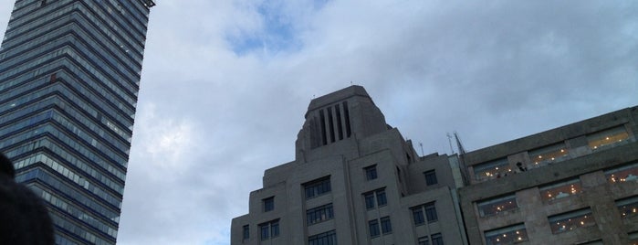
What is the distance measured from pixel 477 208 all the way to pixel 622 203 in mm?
17149

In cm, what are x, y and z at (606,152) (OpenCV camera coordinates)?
(3588, 370, 7388)

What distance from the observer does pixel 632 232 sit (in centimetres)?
6812

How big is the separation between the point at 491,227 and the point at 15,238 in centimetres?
7588

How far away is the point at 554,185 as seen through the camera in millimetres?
75250

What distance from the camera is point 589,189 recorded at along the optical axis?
7238cm

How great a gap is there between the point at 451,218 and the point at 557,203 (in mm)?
13385

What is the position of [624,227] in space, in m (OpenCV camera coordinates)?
(35.35, 12.08, 68.44)

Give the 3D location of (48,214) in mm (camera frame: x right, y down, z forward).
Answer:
(-2812, 955, 6160)

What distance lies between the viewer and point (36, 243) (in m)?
5.75

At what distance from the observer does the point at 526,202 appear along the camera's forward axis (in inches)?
2968

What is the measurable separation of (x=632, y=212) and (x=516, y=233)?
43.8ft

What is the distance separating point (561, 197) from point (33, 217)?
76.0 m

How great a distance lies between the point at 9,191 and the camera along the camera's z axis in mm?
5734

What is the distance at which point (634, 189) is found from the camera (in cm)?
6969

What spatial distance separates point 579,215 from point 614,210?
3.99 m

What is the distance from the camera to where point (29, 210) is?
5859 mm

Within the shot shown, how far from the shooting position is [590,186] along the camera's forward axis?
7256 cm
